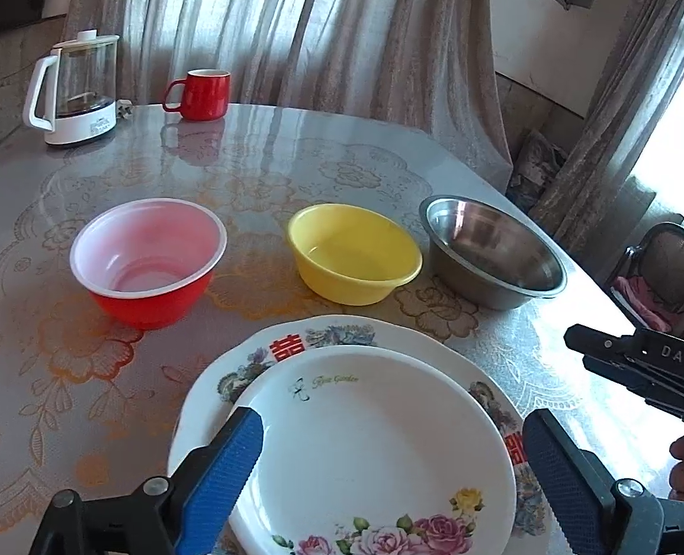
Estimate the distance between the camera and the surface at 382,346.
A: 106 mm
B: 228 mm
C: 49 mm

B: 228 mm

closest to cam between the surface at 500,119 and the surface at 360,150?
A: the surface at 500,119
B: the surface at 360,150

B: the surface at 360,150

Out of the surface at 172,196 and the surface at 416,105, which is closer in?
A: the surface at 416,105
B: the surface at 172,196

B: the surface at 172,196

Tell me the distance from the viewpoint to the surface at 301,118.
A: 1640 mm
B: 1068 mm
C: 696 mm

C: 696 mm

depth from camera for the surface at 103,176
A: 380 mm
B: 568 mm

A: 380 mm

